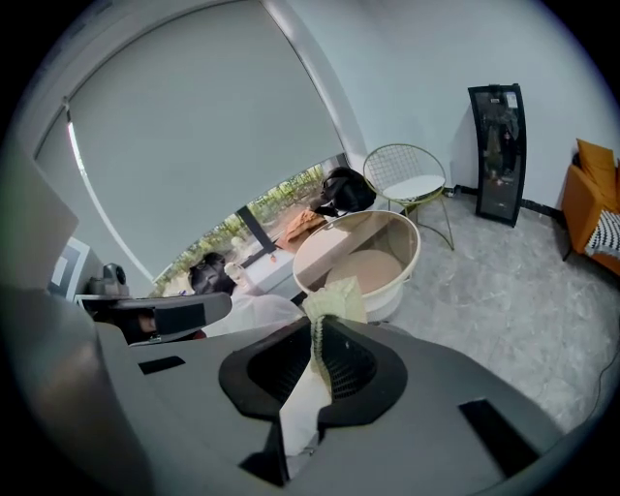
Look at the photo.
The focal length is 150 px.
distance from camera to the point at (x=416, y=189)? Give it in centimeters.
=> 74.8
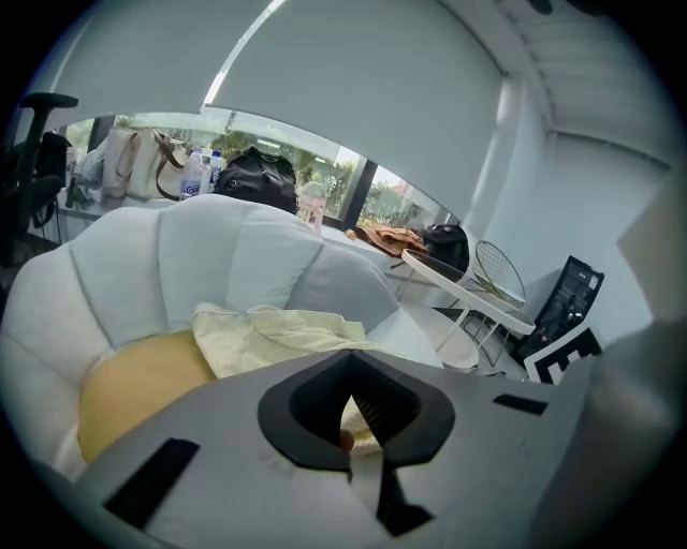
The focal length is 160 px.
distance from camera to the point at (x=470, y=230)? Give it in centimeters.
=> 105.9
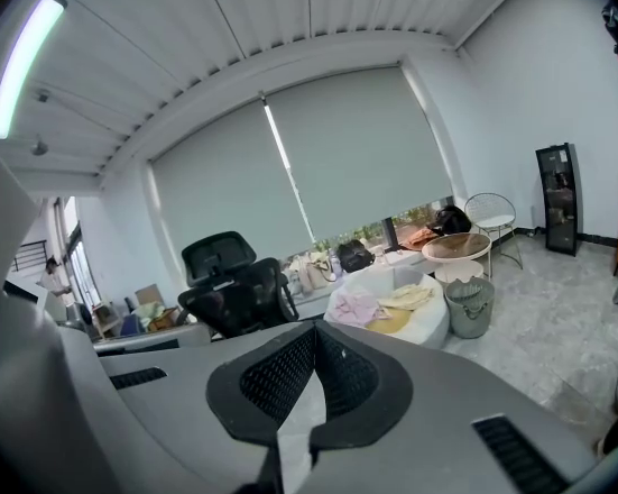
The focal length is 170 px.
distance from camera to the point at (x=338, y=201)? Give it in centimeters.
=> 163.4
